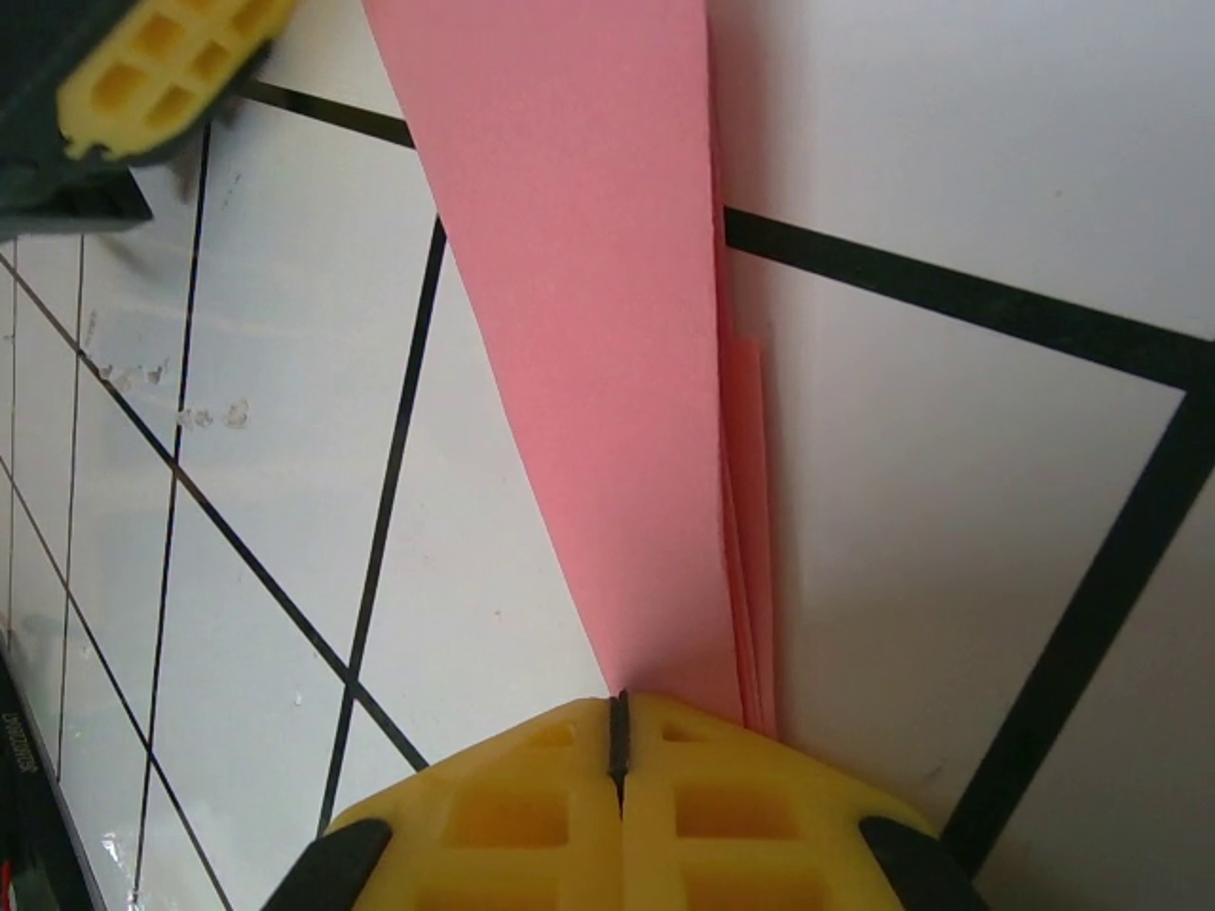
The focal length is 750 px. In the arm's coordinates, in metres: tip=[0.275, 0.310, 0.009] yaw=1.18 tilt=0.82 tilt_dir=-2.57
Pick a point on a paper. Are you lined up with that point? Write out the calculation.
Paper: at (559, 114)
Going straight down, the gripper lands at: (643, 730)
Offset right in the image ~ -0.008 m
Offset up in the image ~ 0.079 m
Image right, in the arm's axes = (cos(yaw), sin(yaw)) = (cos(1.18), sin(1.18)) = (0.381, 0.925)
Image up, in the arm's axes = (-sin(yaw), cos(yaw)) = (-0.925, 0.381)
Move = offset right * image right + offset up * image up = -0.008 * (0.381, 0.925) + 0.079 * (-0.925, 0.381) = (-0.076, 0.023) m
New position = tip + move = (0.275, 0.310) + (-0.076, 0.023) = (0.199, 0.333) m
Distance to move = sqrt((-0.076)**2 + 0.023**2) = 0.079 m
Lined up (within 0.02 m)? 0.079 >= 0.02, so no
